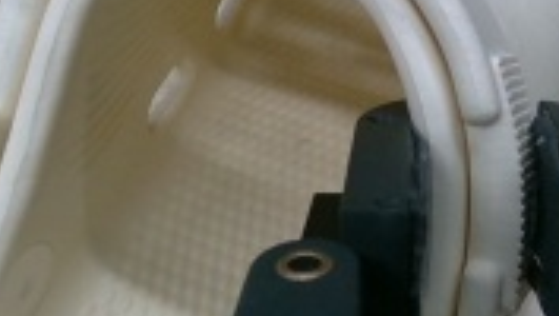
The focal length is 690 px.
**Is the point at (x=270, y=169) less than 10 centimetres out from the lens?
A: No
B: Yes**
A

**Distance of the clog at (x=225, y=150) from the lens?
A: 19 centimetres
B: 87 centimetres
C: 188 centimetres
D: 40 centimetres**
A

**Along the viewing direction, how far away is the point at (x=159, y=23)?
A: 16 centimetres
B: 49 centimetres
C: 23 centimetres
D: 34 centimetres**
A

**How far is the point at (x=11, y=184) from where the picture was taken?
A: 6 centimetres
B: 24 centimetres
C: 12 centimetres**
C

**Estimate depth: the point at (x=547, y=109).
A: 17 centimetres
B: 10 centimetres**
B

